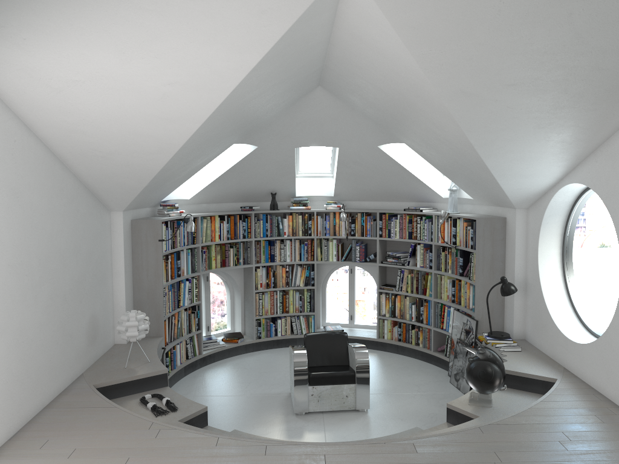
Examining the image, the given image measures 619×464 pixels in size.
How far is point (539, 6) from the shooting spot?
2.91 meters

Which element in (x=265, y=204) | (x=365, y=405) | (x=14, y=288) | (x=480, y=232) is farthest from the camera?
(x=265, y=204)

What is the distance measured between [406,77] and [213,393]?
4376 mm

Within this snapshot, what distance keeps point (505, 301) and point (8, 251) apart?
16.8ft

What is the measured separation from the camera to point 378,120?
5.89 metres

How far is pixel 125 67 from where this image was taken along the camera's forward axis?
339cm

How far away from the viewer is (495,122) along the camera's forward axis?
4.11 meters

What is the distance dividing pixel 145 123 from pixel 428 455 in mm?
3090

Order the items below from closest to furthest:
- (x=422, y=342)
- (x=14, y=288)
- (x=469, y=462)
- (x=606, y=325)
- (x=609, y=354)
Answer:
(x=469, y=462) < (x=14, y=288) < (x=609, y=354) < (x=422, y=342) < (x=606, y=325)

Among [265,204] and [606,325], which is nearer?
[265,204]

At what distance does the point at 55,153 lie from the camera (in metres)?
4.51

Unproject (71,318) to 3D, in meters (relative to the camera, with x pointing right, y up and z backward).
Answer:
(-2.14, -0.92, -4.83)

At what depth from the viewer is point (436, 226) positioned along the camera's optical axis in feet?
23.3

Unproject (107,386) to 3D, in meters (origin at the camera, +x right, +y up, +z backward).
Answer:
(-1.83, -1.55, -4.84)

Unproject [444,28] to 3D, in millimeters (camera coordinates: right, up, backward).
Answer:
(776, 1076, -3076)

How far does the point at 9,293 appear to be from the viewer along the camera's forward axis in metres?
3.80

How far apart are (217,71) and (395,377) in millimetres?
4779

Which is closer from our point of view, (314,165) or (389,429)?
(389,429)

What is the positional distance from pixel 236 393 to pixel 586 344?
3.77 meters

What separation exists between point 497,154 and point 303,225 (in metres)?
3.82

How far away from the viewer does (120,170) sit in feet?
15.9

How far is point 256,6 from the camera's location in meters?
2.89

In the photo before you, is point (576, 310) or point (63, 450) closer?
point (63, 450)
